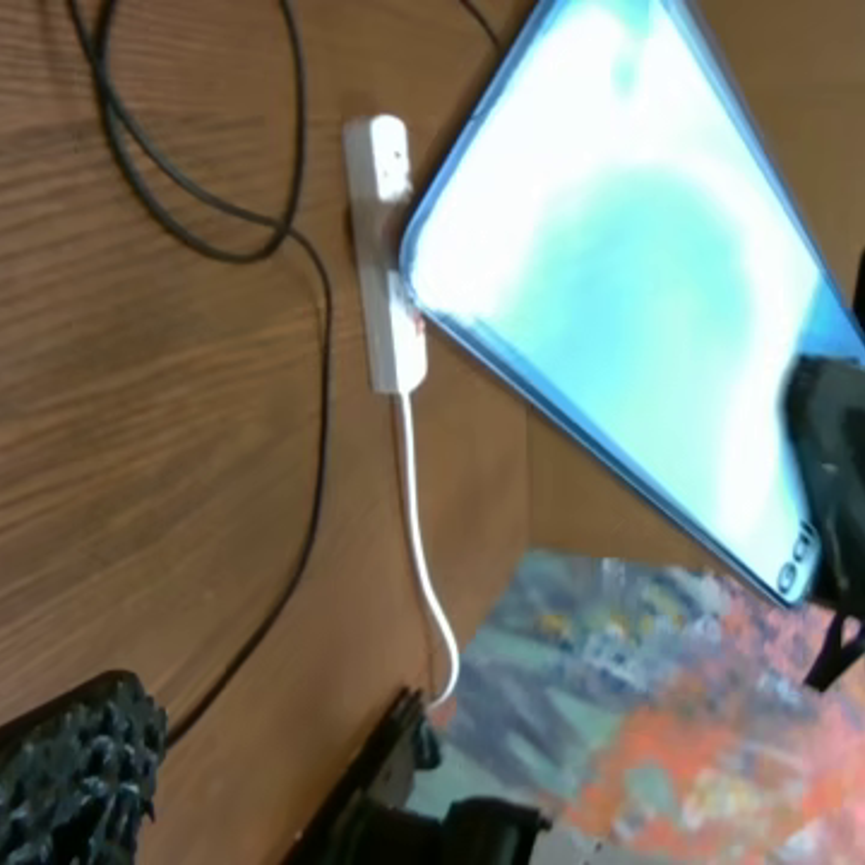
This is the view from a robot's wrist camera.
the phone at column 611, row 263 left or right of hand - right
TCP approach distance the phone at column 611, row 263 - 7 cm
